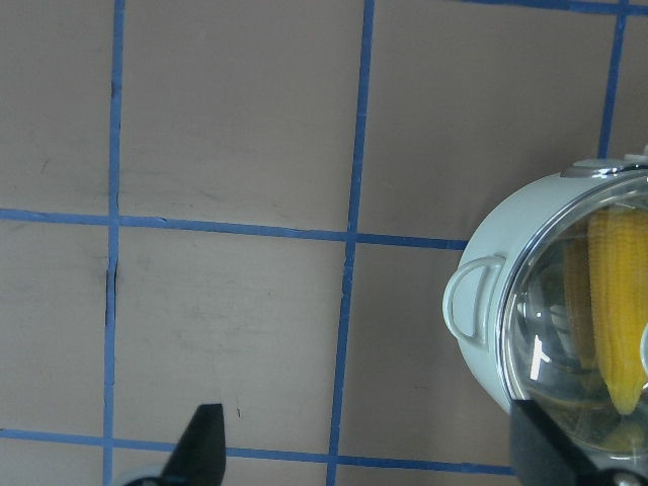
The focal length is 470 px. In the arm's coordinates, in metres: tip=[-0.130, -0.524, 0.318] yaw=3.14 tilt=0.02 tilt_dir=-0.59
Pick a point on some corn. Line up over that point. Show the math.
Corn: at (618, 232)
Going straight down, the gripper lands at: (343, 270)
Offset right in the image ≈ 0.222 m
Offset up in the image ≈ 0.043 m
Image right, in the arm's axes = (cos(yaw), sin(yaw)) = (cos(3.14), sin(3.14)) = (-1.000, 0.002)
Image up, in the arm's axes = (-sin(yaw), cos(yaw)) = (-0.002, -1.000)
Move = offset right × image right + offset up × image up = 0.222 × (-1.000, 0.002) + 0.043 × (-0.002, -1.000) = (-0.222, -0.043) m
Goal = tip + move = (-0.130, -0.524) + (-0.222, -0.043) = (-0.352, -0.567) m
Length of the move = √((-0.222)² + (-0.043)²) = 0.226 m
Lined up to begin with (within 0.02 m)? 0.226 ≥ 0.02, so no
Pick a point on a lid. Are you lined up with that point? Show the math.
Lid: at (574, 304)
Going straight down, the gripper lands at: (343, 270)
Offset right in the image ≈ 0.215 m
Offset up in the image ≈ -0.028 m
Image right, in the arm's axes = (cos(yaw), sin(yaw)) = (cos(3.14), sin(3.14)) = (-1.000, 0.002)
Image up, in the arm's axes = (-sin(yaw), cos(yaw)) = (-0.002, -1.000)
Move = offset right × image right + offset up × image up = 0.215 × (-1.000, 0.002) + (-0.028) × (-0.002, -1.000) = (-0.215, 0.028) m
Goal = tip + move = (-0.130, -0.524) + (-0.215, 0.028) = (-0.345, -0.496) m
Length of the move = √((-0.215)² + 0.028²) = 0.217 m
Lined up (within 0.02 m)? 0.217 ≥ 0.02, so no
